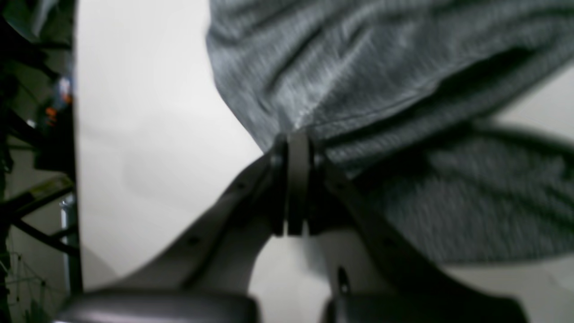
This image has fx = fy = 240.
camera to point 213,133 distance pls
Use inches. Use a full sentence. From the viewpoint of this photo, point 213,133 is 9.7 in away.
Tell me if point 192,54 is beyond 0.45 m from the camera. no
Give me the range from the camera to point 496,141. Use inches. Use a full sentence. The distance from the camera to point 496,141 is 5.4 in.
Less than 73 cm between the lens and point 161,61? yes
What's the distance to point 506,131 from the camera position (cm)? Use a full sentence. In this image, the depth of point 506,131 is roughly 13.6 cm.
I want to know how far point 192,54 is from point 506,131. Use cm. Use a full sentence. Going straight from point 192,54 to point 506,131 covers 29.6 cm.
